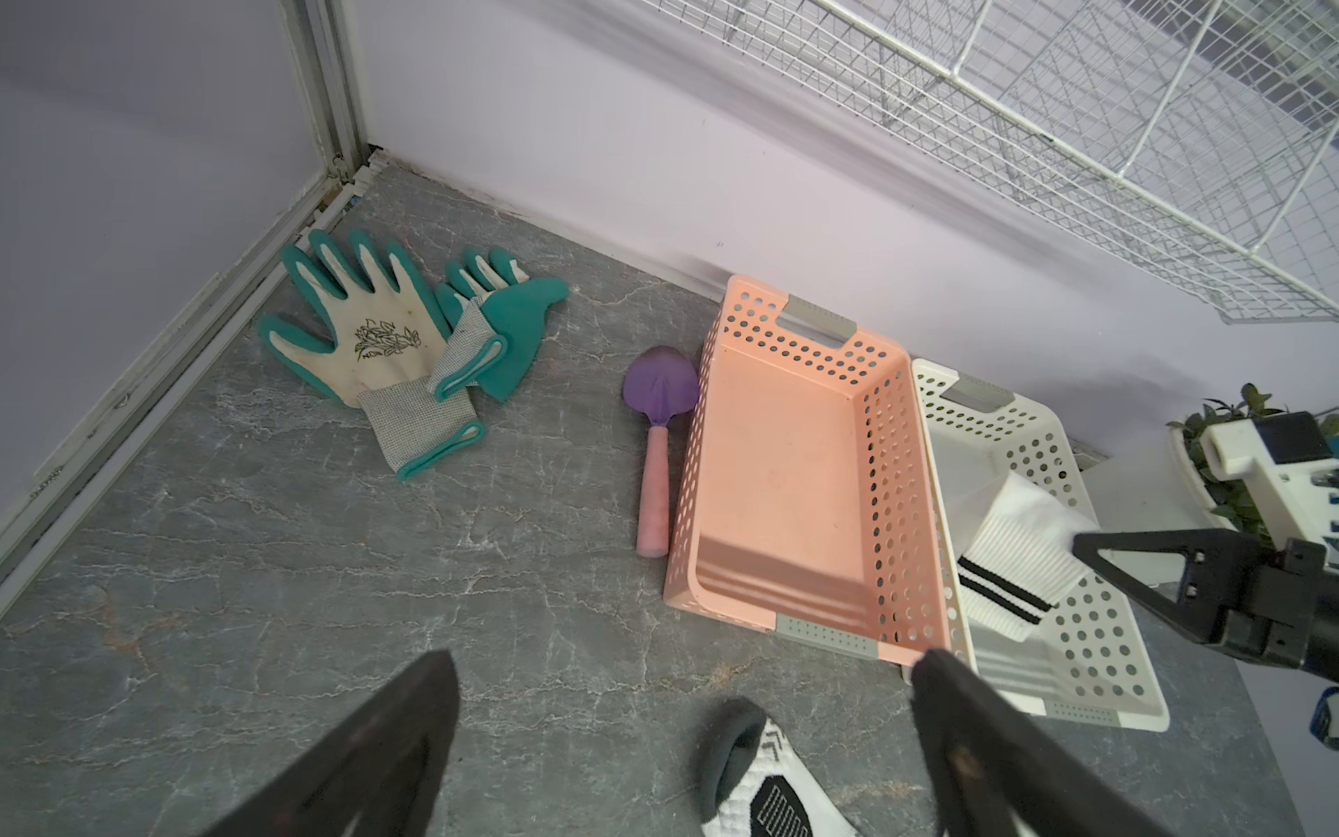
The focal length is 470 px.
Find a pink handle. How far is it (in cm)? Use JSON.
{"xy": [654, 436], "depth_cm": 41.1}
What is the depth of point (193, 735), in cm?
25.7
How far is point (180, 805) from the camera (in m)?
0.245
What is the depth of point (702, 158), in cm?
47.1
